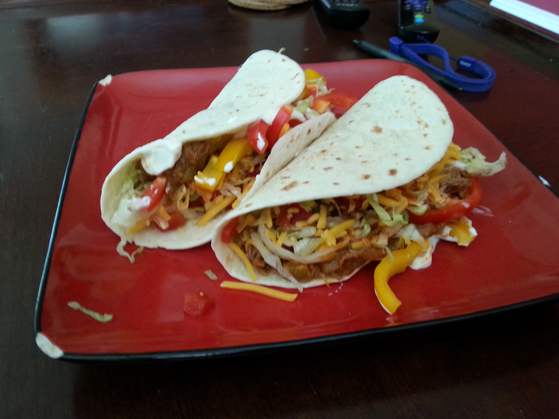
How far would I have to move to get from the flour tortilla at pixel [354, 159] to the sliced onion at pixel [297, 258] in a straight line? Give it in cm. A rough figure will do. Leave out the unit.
7
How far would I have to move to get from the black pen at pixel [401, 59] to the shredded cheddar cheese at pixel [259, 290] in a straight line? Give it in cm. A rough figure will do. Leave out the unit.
29
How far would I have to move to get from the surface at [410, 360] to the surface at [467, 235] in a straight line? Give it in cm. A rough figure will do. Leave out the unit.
9
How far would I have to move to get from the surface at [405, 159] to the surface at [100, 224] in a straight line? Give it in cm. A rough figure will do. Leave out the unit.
18
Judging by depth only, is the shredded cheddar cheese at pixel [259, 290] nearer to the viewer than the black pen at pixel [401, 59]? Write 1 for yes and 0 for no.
1
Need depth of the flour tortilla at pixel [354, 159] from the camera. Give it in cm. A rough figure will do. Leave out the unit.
26
